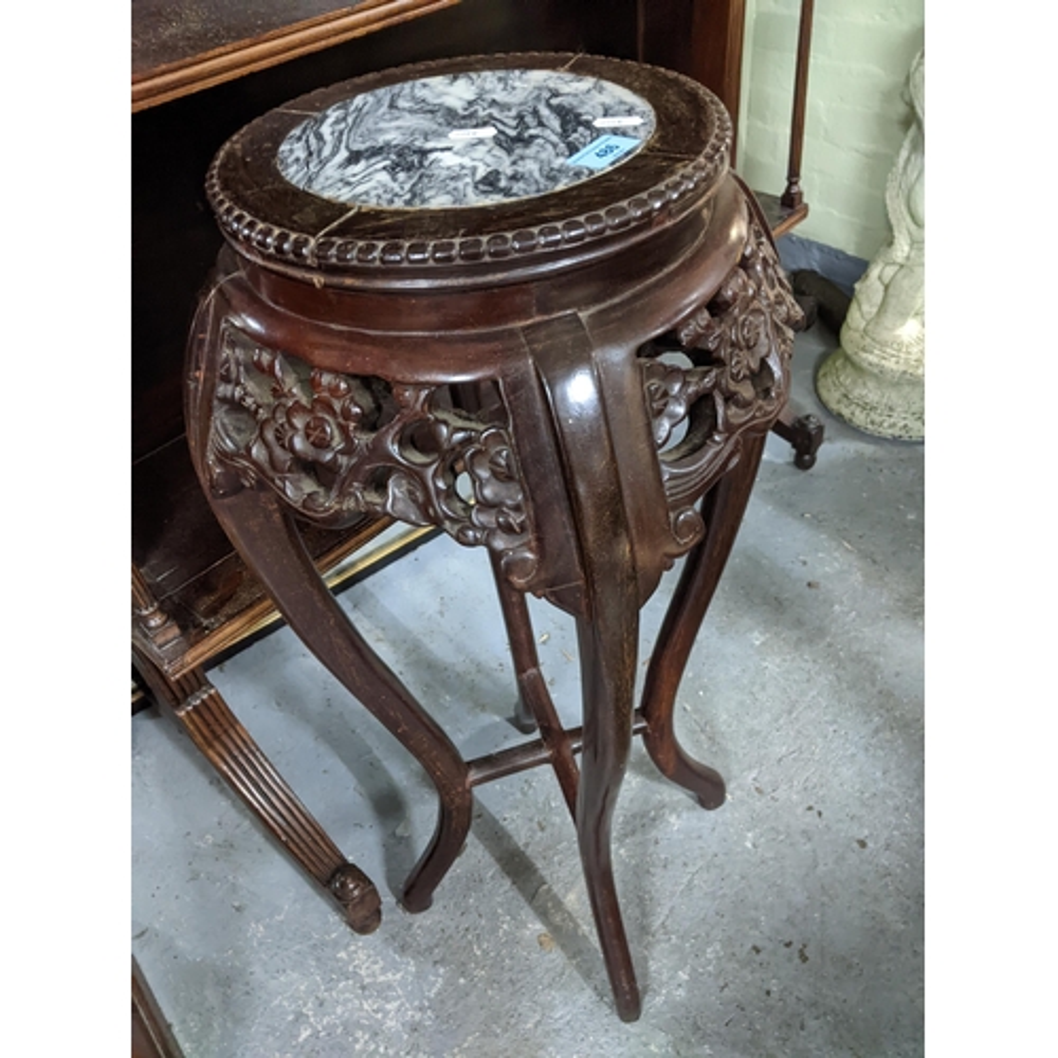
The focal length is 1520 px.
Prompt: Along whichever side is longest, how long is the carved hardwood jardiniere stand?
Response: 69.9 cm

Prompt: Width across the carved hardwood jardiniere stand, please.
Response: 43.5 cm

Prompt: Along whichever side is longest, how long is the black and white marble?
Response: 28.7 cm

